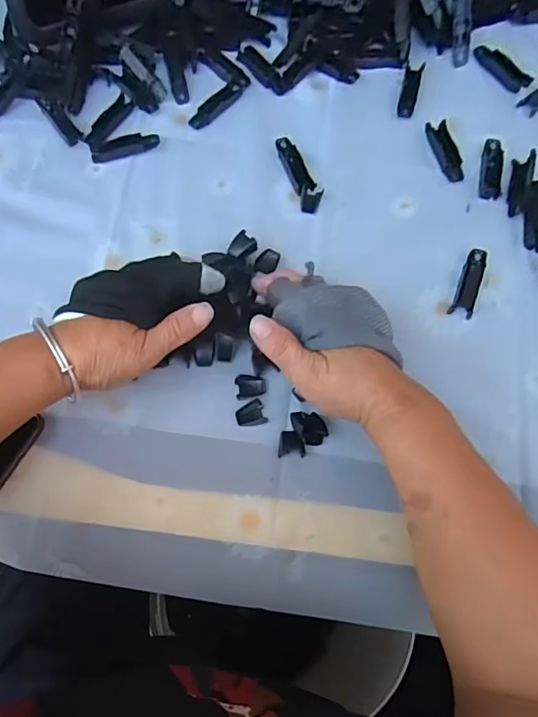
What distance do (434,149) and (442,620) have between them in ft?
1.37

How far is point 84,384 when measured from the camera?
0.32 meters

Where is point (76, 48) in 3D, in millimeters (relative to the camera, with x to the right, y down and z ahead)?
(-191, -284, 506)

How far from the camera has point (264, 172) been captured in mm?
503

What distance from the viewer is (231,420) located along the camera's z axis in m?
0.39

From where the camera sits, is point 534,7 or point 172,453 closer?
point 172,453

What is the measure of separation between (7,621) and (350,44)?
62.8 cm

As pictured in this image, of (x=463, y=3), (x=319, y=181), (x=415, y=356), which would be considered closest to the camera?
(x=415, y=356)

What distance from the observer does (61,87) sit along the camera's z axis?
0.50 metres

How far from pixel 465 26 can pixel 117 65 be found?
0.33m

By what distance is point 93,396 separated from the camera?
1.250 feet

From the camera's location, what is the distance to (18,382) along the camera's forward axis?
11.28 inches

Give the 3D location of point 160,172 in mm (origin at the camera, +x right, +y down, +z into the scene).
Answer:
(-109, -164, 491)

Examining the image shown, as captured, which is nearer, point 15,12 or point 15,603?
point 15,603

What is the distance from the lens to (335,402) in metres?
0.35

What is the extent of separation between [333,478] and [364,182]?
0.28 metres

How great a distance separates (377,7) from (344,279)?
0.28m

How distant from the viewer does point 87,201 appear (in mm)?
465

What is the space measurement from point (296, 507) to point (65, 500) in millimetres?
176

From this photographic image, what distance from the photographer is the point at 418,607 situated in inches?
13.81

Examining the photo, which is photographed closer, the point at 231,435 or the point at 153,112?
the point at 231,435

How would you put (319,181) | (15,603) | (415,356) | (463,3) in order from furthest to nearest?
(463,3), (319,181), (415,356), (15,603)

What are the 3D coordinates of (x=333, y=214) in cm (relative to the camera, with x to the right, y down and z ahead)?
(4.7, -11.7, 49.4)
